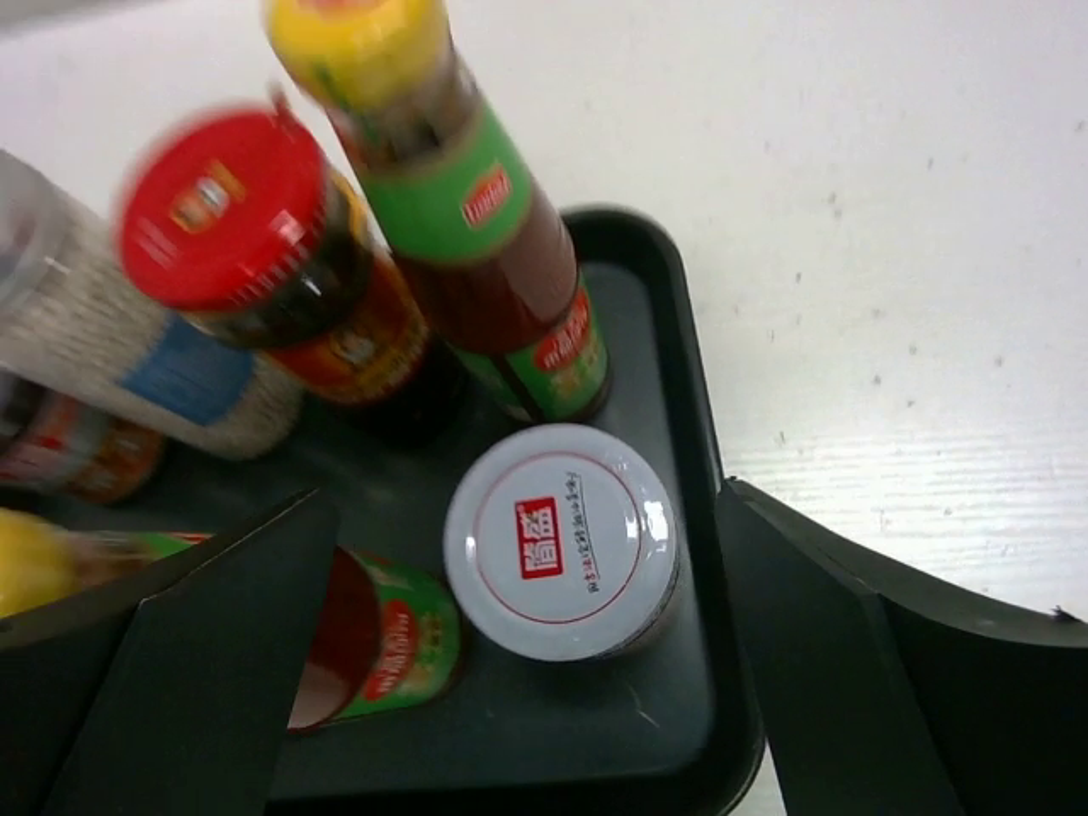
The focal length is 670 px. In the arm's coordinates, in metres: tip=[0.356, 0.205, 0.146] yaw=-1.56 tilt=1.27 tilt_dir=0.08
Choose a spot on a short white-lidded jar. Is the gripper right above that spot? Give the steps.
Short white-lidded jar: at (561, 541)
Where the gripper would land: (552, 528)
Gap right in the picture ≈ 0.002 m
Gap up in the picture ≈ -0.003 m
Picture right, in the arm's axes = (cos(yaw), sin(yaw)) = (cos(-1.56), sin(-1.56)) = (0.011, -1.000)
Picture up, in the arm's axes = (-sin(yaw), cos(yaw)) = (1.000, 0.011)
Move = gap right * picture right + gap up * picture up = 0.002 * (0.011, -1.000) + (-0.003) * (1.000, 0.011) = (-0.003, -0.002) m
Target = tip + move = (0.356, 0.205) + (-0.003, -0.002) = (0.353, 0.203) m
Length of the move = sqrt((-0.003)^2 + (-0.002)^2) = 0.004 m
Lined up (within 0.02 m)? 0.004 < 0.02, so yes
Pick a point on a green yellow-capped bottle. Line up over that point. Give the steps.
Green yellow-capped bottle: at (476, 255)
Where the gripper would land: (552, 528)
Gap right in the picture ≈ -0.010 m
Gap up in the picture ≈ 0.063 m
Picture right, in the arm's axes = (cos(yaw), sin(yaw)) = (cos(-1.56), sin(-1.56)) = (0.011, -1.000)
Picture up, in the arm's axes = (-sin(yaw), cos(yaw)) = (1.000, 0.011)
Move = gap right * picture right + gap up * picture up = -0.010 * (0.011, -1.000) + 0.063 * (1.000, 0.011) = (0.063, 0.011) m
Target = tip + move = (0.356, 0.205) + (0.063, 0.011) = (0.419, 0.216) m
Length of the move = sqrt(0.063^2 + 0.011^2) = 0.064 m
Lined up before the move (within 0.02 m)? 0.064 >= 0.02, so no
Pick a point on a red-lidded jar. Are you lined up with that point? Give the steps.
Red-lidded jar: at (257, 238)
Where the gripper would land: (552, 528)
Gap right in the picture ≈ -0.069 m
Gap up in the picture ≈ 0.073 m
Picture right, in the arm's axes = (cos(yaw), sin(yaw)) = (cos(-1.56), sin(-1.56)) = (0.011, -1.000)
Picture up, in the arm's axes = (-sin(yaw), cos(yaw)) = (1.000, 0.011)
Move = gap right * picture right + gap up * picture up = -0.069 * (0.011, -1.000) + 0.073 * (1.000, 0.011) = (0.072, 0.070) m
Target = tip + move = (0.356, 0.205) + (0.072, 0.070) = (0.428, 0.275) m
Length of the move = sqrt(0.072^2 + 0.070^2) = 0.100 m
Lined up (within 0.02 m)? 0.100 >= 0.02, so no
